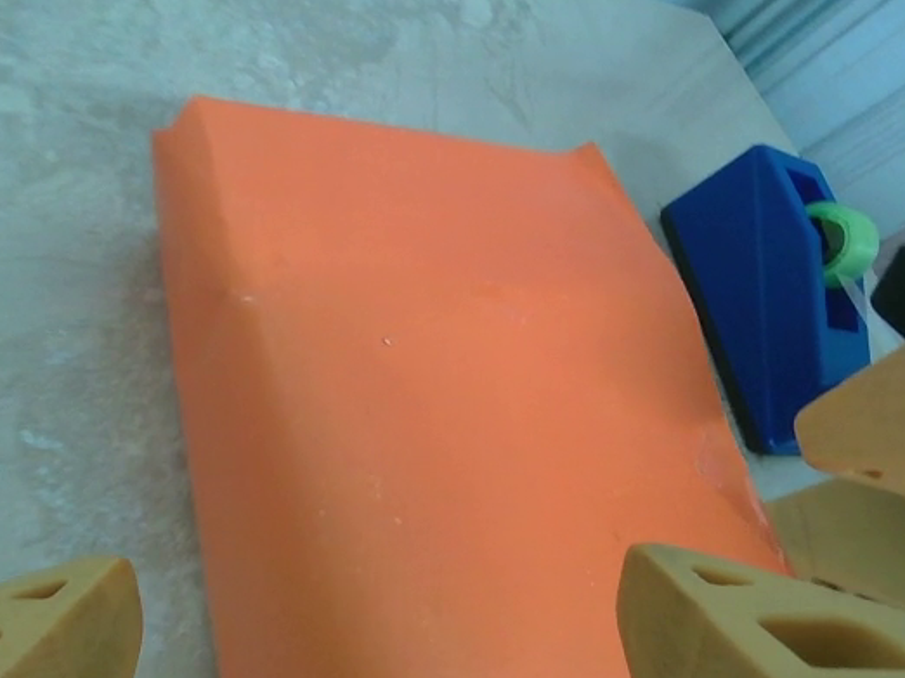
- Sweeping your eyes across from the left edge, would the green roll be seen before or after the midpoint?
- after
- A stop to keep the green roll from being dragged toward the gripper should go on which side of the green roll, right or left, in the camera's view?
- left
